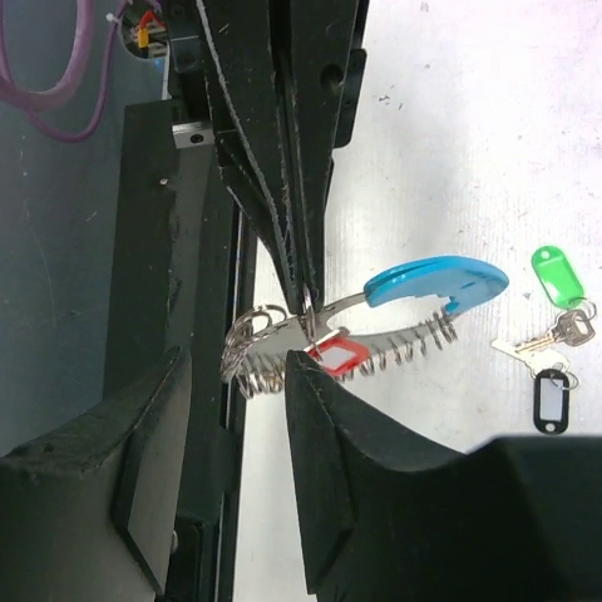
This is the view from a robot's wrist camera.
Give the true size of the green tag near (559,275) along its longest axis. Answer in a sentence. The longest measurement of the green tag near (559,275) is around 2.0 inches.
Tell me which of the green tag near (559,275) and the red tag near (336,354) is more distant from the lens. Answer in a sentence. Out of the green tag near (559,275) and the red tag near (336,354), the one further from the camera is the green tag.
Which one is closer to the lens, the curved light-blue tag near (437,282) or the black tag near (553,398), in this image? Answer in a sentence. Of the curved light-blue tag near (437,282) and the black tag near (553,398), the lower depth value goes to the curved light-blue tag.
